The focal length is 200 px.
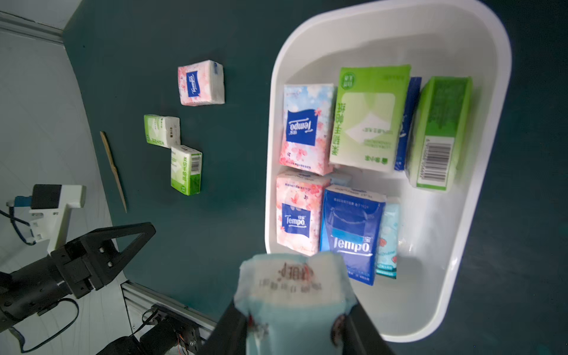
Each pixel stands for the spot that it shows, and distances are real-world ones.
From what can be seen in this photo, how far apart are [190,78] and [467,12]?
31.2cm

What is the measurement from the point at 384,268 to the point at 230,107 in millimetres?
284

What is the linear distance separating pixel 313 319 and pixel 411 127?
0.159 m

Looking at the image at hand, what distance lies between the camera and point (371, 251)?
0.172 metres

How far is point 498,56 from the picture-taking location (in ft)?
0.384

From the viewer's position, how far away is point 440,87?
0.139 m

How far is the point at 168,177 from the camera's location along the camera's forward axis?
16.57 inches

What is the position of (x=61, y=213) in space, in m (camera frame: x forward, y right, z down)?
(0.265, -0.301, 0.048)

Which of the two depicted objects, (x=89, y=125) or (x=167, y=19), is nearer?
(x=167, y=19)

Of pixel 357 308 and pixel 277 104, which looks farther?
pixel 277 104

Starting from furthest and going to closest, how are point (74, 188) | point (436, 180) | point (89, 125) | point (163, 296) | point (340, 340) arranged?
1. point (89, 125)
2. point (163, 296)
3. point (74, 188)
4. point (436, 180)
5. point (340, 340)

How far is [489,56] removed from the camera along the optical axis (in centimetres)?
12.3

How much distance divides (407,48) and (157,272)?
0.632m

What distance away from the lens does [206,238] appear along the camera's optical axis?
383mm

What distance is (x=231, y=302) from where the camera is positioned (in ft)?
0.247

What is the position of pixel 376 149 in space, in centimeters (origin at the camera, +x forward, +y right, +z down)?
(15.6, 7.0, -1.8)

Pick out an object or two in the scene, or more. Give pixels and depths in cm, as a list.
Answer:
- light blue packet (292,285): 7.2 cm

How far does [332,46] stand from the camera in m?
0.184
